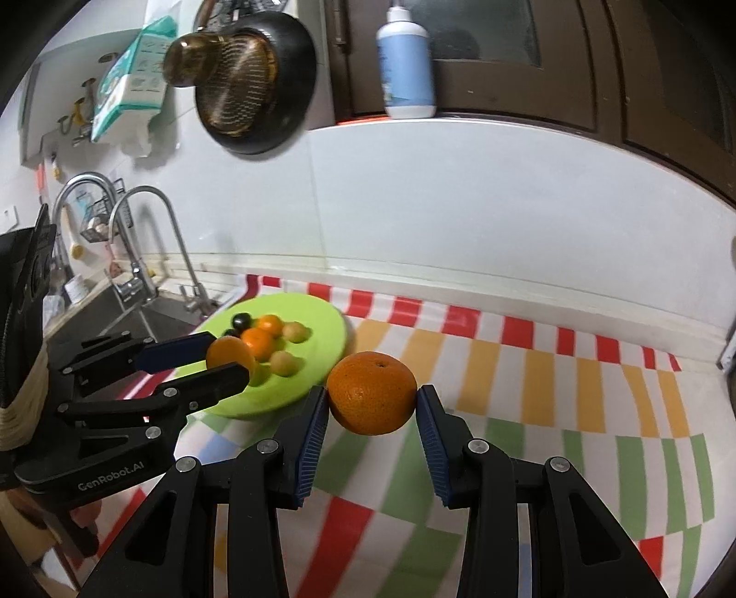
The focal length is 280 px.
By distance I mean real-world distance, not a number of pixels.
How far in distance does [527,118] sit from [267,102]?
31.8 cm

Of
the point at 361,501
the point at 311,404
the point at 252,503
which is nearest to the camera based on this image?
the point at 252,503

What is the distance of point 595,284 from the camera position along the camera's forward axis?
274 mm

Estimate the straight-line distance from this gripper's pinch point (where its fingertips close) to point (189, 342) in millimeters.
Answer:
125

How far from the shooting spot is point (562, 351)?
0.288 metres

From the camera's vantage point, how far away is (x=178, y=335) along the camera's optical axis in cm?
42.1

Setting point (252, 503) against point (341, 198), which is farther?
point (341, 198)

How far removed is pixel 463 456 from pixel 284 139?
0.388 meters

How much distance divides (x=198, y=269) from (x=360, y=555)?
590 millimetres

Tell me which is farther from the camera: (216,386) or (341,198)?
(341,198)

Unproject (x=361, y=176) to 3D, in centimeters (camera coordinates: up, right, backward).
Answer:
(17.0, -1.4, -31.6)

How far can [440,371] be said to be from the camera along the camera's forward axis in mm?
291

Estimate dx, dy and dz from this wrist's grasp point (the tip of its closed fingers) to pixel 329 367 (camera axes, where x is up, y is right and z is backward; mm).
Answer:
(-15, -44, -152)

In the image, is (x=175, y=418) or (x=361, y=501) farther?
(x=361, y=501)

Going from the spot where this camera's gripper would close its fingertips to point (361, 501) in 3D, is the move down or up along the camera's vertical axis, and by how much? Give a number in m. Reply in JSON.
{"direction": "down", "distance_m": 0.105}

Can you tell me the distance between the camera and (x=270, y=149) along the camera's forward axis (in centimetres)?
32.5

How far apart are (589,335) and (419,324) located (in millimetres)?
232

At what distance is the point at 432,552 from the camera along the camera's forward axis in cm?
14.5

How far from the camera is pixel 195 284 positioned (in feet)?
1.374

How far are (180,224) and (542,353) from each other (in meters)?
0.700

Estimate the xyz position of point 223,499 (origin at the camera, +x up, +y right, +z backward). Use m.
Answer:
(-0.052, -0.043, -0.060)

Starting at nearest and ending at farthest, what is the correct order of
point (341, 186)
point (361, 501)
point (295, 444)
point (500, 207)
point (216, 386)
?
point (295, 444)
point (216, 386)
point (361, 501)
point (500, 207)
point (341, 186)

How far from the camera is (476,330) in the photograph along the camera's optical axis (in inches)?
13.16

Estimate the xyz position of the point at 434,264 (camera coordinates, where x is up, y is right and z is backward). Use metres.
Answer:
(0.066, 0.078, -0.353)

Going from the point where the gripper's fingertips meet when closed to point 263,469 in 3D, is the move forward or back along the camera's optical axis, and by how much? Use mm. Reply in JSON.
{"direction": "back", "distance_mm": 62}

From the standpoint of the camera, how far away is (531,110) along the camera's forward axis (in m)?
0.240

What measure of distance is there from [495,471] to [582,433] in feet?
0.741
